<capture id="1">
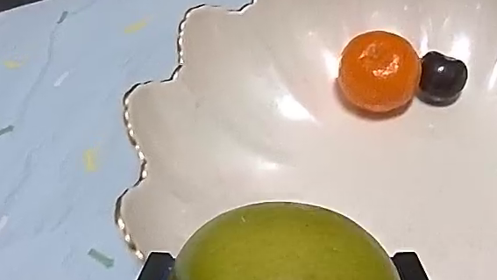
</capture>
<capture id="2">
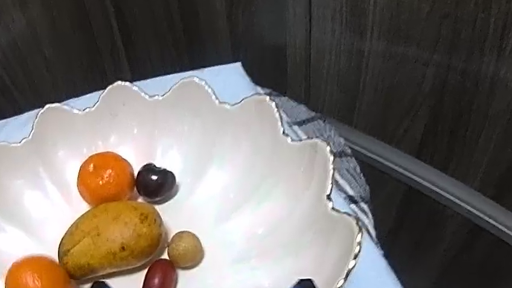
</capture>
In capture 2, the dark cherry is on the left.
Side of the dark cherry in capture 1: right.
